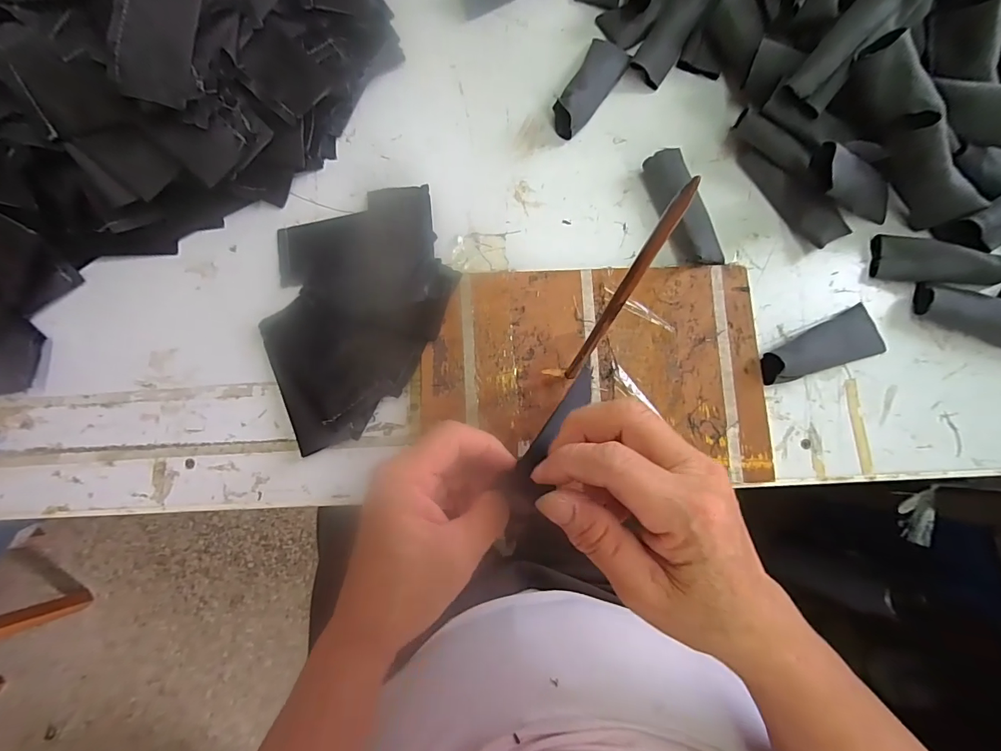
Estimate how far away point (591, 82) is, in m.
0.364
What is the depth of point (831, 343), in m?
0.318
